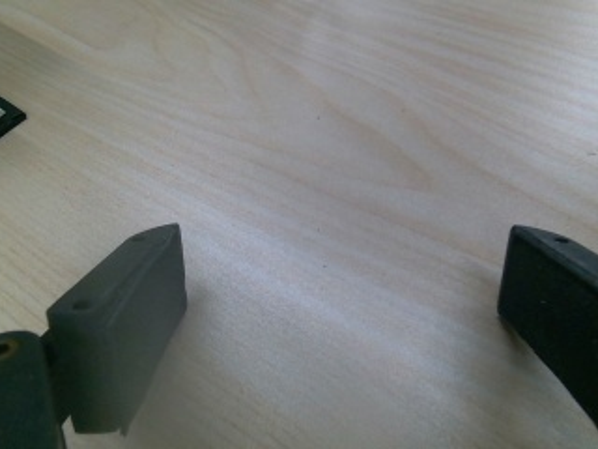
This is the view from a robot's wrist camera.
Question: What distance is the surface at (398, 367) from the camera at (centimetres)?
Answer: 9.5

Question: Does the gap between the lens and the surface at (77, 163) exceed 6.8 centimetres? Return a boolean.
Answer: true

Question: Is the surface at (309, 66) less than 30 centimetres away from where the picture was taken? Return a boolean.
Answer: true

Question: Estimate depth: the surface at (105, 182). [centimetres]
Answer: 12.2

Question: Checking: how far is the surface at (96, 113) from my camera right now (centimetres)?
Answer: 13.6

